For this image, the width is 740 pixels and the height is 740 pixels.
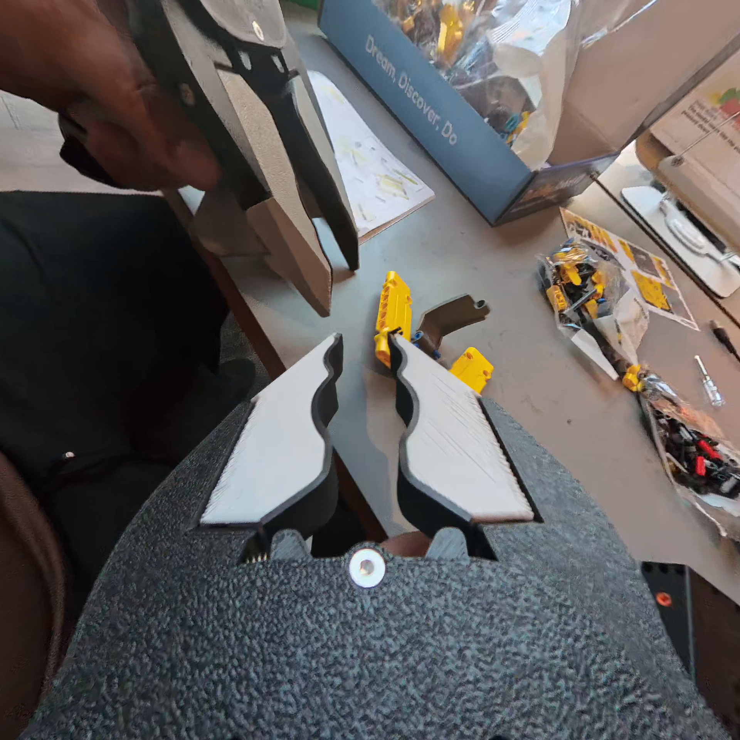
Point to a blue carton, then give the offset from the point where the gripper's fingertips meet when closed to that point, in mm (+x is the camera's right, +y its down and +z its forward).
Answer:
(433, 120), offset (63, -234, 156)

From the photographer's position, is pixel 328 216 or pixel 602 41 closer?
pixel 328 216

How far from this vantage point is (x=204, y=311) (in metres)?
0.356

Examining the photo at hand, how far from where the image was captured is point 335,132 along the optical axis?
0.275 m

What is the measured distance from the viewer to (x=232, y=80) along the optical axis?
0.113 meters

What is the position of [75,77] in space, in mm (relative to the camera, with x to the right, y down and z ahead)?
(-119, -118, 126)

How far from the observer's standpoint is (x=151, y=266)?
0.296 meters

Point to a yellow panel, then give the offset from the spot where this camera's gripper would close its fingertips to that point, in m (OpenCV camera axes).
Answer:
(394, 310), offset (0.015, -0.022, 0.037)

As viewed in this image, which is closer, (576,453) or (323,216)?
(323,216)

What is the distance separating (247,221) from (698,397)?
42.7 centimetres

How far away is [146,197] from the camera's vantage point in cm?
32.6

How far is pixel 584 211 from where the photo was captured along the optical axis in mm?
418

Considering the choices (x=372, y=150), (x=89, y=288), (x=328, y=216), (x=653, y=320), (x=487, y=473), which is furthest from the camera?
(x=653, y=320)

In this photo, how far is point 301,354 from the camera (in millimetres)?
176

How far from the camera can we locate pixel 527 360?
243 mm

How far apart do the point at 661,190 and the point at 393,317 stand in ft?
2.374

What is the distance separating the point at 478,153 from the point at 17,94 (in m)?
0.311

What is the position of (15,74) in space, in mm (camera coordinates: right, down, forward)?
(-150, -125, 132)

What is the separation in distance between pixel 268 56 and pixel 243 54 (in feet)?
0.073
